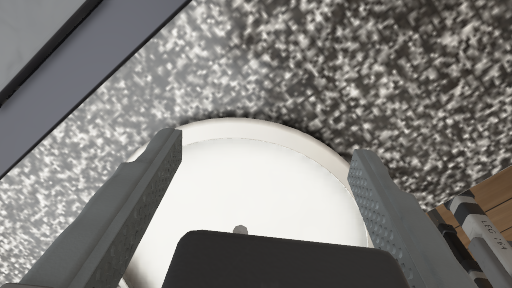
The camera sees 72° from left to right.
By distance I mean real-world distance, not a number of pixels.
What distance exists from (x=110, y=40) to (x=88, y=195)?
0.497 ft

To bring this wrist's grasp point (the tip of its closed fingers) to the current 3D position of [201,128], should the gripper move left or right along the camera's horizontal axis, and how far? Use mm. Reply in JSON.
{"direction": "left", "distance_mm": 49}

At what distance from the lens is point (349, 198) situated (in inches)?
12.60

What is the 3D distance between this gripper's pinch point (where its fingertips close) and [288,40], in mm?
133

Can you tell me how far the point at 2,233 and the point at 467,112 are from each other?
0.452 m

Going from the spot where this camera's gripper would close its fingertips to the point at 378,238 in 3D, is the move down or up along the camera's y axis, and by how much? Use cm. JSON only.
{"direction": "down", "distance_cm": 2.8}

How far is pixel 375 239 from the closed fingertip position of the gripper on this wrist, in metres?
0.065

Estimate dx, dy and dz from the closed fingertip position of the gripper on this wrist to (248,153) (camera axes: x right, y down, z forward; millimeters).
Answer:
(-12, 3, 137)

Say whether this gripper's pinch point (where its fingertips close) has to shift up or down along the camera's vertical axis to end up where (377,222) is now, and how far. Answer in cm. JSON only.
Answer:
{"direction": "down", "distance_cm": 2.3}

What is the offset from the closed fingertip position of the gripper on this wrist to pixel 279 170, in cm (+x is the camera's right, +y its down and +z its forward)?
(1.6, 1.8, 14.3)

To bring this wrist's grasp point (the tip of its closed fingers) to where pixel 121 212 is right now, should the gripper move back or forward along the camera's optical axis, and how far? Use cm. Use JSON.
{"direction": "back", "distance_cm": 6.5}

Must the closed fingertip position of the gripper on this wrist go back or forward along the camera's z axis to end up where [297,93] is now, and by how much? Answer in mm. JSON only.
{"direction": "forward", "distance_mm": 117}

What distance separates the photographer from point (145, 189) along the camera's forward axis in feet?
0.381

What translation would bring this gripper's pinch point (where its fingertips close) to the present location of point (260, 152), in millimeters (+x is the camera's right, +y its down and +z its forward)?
(-1, 2, 137)

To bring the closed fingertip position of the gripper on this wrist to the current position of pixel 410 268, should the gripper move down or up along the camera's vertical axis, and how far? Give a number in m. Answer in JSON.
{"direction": "down", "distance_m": 0.029}

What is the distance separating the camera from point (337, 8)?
25.9 centimetres

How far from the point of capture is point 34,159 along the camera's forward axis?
320 millimetres

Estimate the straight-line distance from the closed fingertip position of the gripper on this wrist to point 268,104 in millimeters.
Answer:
128

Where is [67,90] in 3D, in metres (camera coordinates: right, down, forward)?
(-0.154, -0.044, 0.287)

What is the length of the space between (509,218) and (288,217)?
4.904 ft
